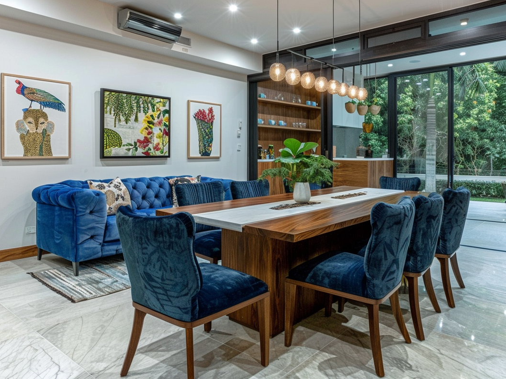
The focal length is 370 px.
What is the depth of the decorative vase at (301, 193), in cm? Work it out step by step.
Endpoints: (301, 182), (301, 203)
True span ≈ 15.8 cm
Span in the image = 203 - 182 = 21 px
Distance from the camera = focal length · true span / span in the image = 370 · 15.8 / 21 = 278.4 cm
